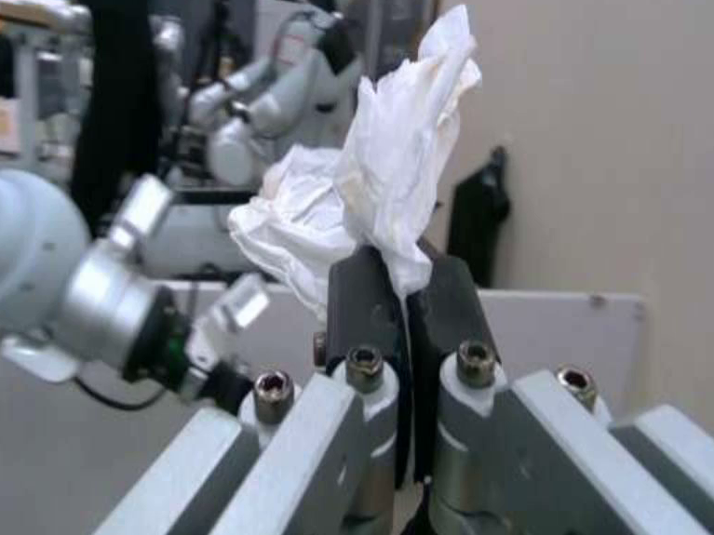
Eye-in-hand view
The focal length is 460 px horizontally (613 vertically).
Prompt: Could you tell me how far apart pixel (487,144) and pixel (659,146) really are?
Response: approximately 0.65 meters

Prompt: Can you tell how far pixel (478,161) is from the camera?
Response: approximately 1.72 meters

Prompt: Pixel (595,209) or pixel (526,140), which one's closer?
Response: pixel (595,209)

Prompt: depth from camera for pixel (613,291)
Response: approximately 1.22 meters

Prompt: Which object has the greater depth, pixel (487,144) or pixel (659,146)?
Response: pixel (487,144)

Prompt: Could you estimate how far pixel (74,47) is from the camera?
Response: approximately 2.02 meters

